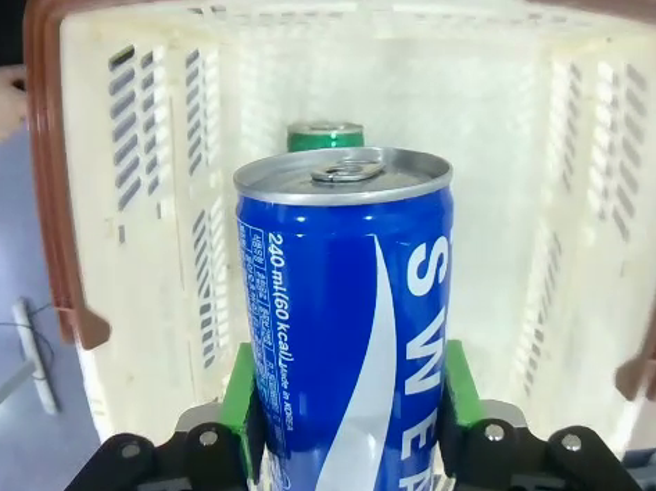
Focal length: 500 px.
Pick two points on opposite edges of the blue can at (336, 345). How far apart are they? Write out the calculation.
Real size ~ 4.4 cm
Edges: (252, 349), (445, 341)
Size in pixels = sqrt((445 - 252)**2 + (349 - 341)**2) = 193 px
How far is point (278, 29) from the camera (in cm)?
32.5
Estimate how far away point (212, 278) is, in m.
0.361
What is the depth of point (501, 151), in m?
0.335
